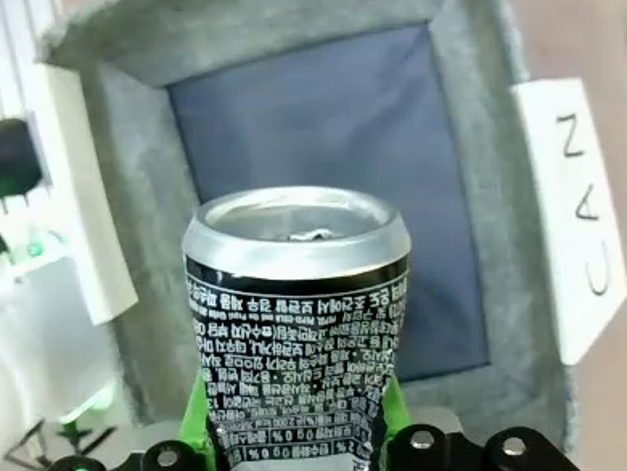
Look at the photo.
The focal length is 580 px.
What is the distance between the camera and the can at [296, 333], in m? about 0.111 metres
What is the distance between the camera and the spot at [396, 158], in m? about 0.339 metres
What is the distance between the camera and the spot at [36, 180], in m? about 0.532 metres
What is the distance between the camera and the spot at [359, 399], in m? about 0.117 metres
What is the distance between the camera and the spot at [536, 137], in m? about 0.234 metres
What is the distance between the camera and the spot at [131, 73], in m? about 0.330 metres
